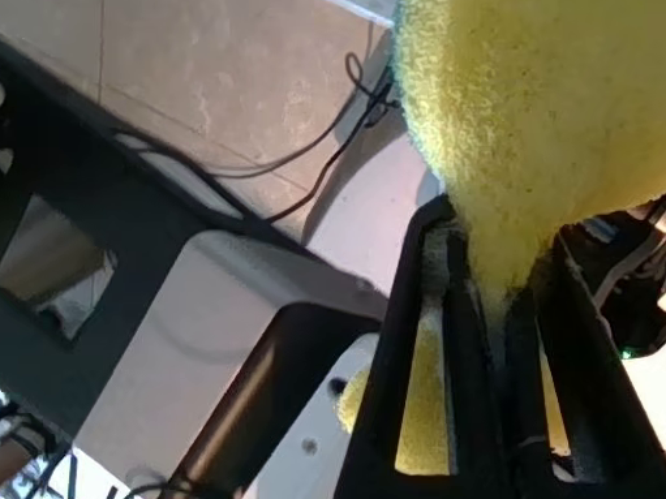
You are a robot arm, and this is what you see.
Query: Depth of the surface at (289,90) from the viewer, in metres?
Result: 1.361 metres
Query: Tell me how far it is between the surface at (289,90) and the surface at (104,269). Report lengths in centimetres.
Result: 98.1 centimetres
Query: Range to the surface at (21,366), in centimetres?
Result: 43.7 centimetres
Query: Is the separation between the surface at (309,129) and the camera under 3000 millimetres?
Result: yes
